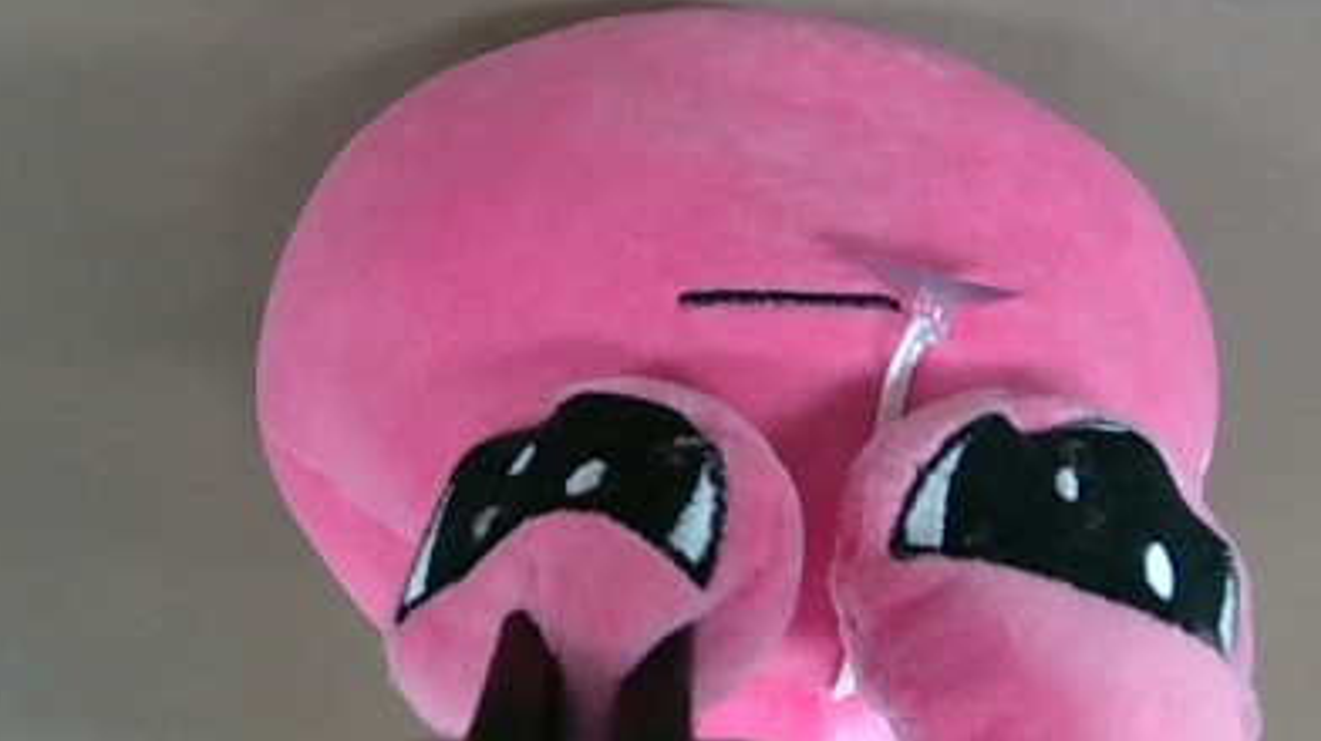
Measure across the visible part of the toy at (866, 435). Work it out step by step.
Real size: about 16.5 cm
Endpoints: (263, 427), (1210, 440)
Apparent size = sqrt((1210 - 263)^2 + (440 - 427)^2) = 947 px
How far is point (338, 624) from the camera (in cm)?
36.3
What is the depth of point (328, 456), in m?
0.217
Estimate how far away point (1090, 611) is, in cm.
16.3
